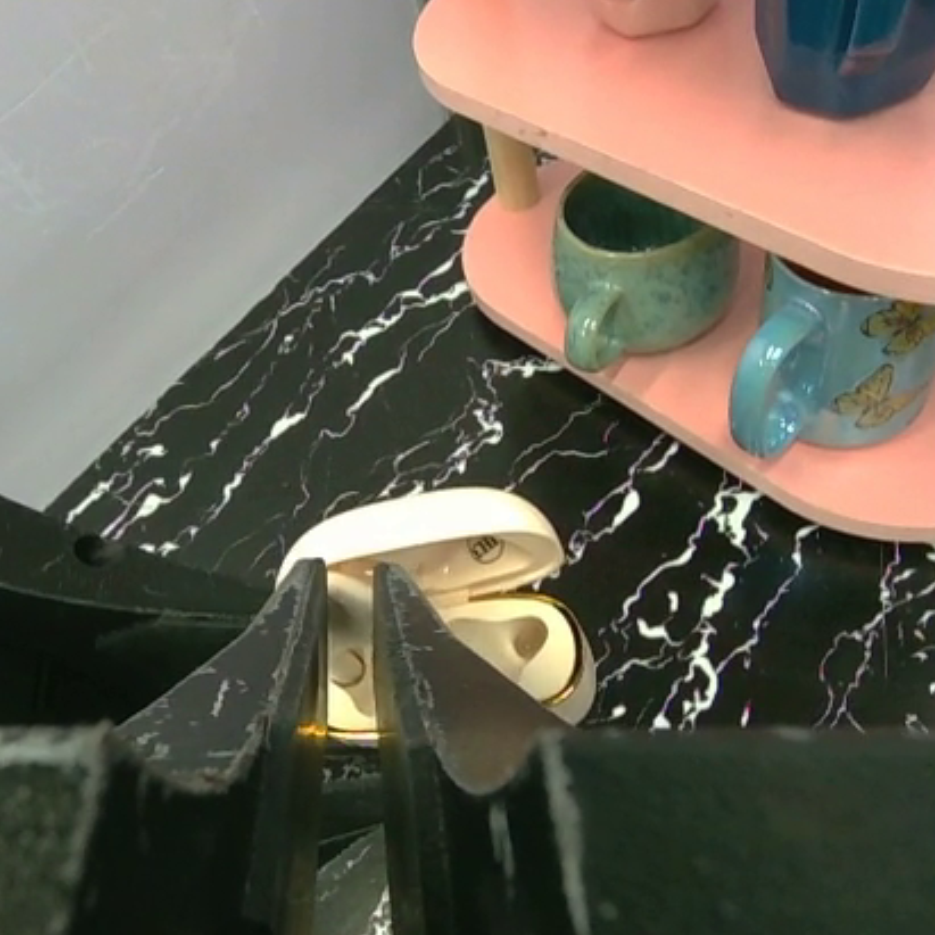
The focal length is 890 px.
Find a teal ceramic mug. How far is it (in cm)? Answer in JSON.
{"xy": [642, 274], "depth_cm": 47.3}
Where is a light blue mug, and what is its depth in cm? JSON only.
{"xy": [838, 365], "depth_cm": 41.2}
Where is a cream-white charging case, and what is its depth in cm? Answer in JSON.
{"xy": [474, 547], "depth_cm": 15.7}
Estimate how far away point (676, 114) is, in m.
0.404
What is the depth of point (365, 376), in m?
0.634
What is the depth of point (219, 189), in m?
0.694
